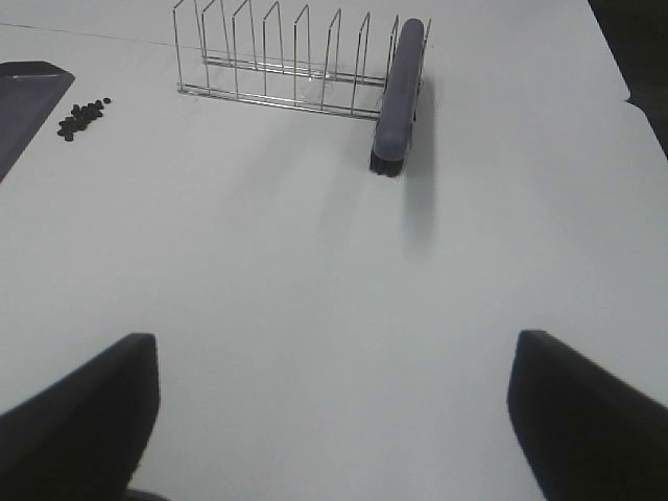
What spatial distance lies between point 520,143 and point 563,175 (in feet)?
0.23

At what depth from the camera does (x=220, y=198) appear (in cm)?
53.2

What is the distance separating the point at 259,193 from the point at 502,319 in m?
0.27

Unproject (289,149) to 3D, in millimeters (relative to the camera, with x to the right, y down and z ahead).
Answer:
(-51, -95, 597)

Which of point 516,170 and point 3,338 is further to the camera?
point 516,170

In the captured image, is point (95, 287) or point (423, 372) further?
point (95, 287)

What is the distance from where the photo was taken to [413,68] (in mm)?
512

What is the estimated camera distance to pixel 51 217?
0.50 metres

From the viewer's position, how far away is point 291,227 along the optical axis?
1.664 ft

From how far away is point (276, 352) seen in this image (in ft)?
1.34

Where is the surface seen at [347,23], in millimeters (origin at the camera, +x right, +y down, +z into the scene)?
(20, -333, 837)

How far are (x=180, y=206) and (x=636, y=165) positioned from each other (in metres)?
0.51

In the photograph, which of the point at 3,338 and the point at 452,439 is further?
the point at 3,338

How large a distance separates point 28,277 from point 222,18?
0.48m

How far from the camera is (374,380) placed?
1.293ft

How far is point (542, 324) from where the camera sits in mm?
438

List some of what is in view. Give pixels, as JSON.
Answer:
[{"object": "wire rack", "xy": [283, 63]}]

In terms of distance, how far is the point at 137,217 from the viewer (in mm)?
506
